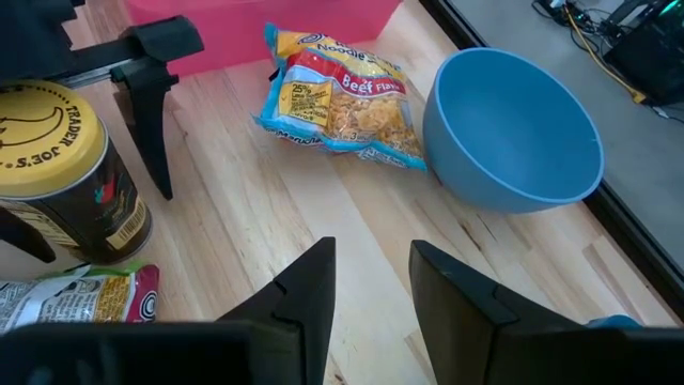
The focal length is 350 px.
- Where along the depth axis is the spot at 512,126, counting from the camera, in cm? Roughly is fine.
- about 34 cm
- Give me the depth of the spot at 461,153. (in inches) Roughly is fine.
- about 10 in
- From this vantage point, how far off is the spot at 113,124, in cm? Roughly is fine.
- about 26 cm
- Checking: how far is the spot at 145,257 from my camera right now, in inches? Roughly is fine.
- about 9 in
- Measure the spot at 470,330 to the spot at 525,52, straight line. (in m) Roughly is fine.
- about 2.48 m
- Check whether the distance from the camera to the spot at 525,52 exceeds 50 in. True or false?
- true
